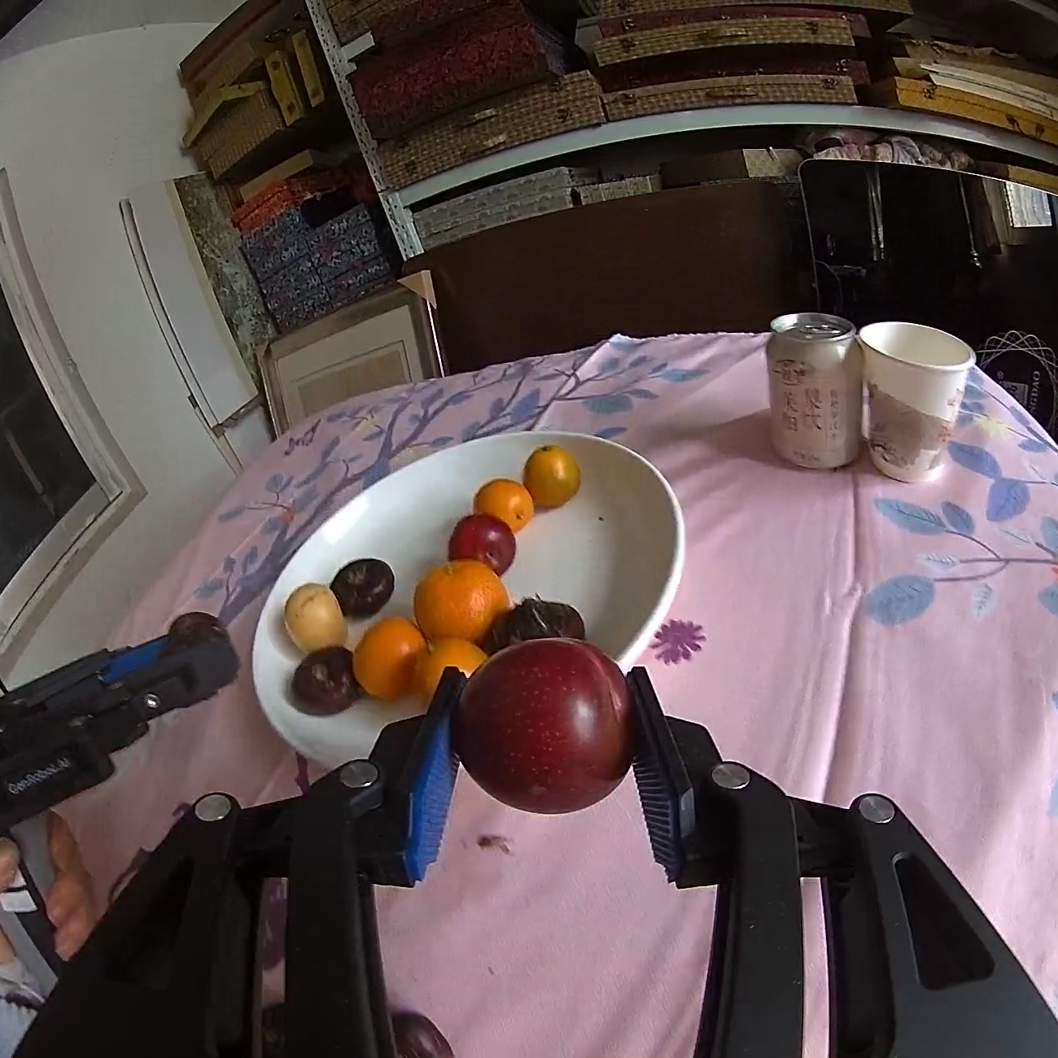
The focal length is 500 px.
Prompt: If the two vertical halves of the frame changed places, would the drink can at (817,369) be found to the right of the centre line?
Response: No

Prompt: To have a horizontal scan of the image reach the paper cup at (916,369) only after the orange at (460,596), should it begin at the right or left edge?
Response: Left

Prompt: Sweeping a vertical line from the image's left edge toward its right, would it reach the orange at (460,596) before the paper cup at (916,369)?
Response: Yes

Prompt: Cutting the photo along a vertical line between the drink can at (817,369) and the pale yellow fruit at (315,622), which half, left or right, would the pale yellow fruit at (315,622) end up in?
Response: Left

